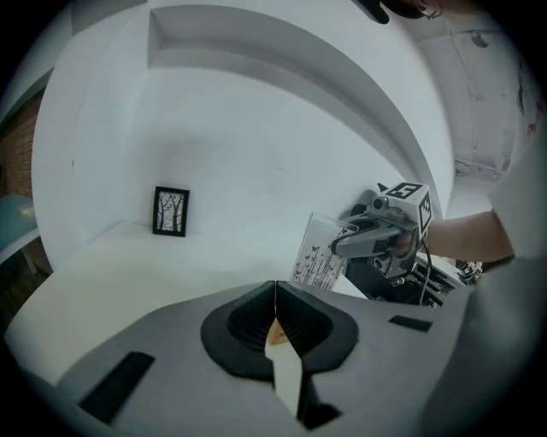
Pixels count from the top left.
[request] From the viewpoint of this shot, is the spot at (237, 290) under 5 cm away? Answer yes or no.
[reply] no
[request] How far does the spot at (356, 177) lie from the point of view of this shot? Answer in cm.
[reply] about 55.2 cm
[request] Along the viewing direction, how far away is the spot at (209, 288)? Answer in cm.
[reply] about 48.8 cm
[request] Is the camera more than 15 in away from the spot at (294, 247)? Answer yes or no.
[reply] yes
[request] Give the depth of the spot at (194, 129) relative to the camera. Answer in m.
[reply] about 0.311 m
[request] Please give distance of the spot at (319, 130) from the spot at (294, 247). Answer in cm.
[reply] about 50.0 cm
